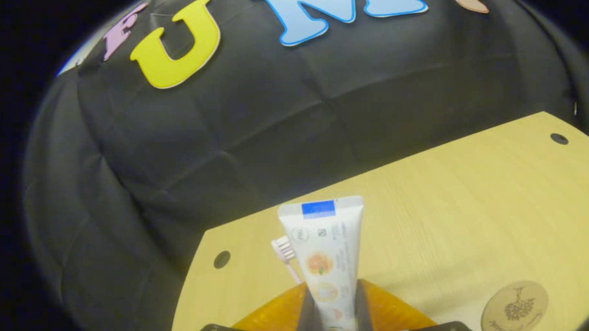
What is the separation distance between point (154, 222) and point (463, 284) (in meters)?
0.810

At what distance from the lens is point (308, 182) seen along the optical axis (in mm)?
550

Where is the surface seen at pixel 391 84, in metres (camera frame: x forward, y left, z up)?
(0.393, -0.203, 0.215)

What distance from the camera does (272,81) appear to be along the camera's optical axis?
1.452ft

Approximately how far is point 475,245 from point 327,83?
1.454 feet

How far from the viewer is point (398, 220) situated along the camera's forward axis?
292mm

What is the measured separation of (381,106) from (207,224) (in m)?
0.636

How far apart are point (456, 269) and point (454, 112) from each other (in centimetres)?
42.2

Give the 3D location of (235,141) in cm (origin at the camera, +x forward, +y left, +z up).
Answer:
(52.7, 15.6, 7.3)

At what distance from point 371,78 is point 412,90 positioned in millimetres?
102

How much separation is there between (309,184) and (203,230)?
0.401 metres

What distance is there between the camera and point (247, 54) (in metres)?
0.418

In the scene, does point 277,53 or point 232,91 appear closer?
point 277,53

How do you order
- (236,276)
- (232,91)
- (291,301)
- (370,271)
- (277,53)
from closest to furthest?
(291,301) → (370,271) → (236,276) → (277,53) → (232,91)

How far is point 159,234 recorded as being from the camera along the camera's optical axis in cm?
57.9

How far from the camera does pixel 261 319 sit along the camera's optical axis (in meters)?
0.079

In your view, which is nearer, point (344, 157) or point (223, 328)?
point (223, 328)

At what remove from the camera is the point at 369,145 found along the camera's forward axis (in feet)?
1.554

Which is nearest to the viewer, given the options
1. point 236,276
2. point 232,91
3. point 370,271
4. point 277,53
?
point 370,271

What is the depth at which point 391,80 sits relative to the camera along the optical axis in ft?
1.275

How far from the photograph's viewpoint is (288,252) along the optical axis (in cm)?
14.4

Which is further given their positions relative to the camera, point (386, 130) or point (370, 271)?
point (386, 130)

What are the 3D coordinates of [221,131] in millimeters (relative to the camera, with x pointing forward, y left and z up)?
(517, 193, 105)
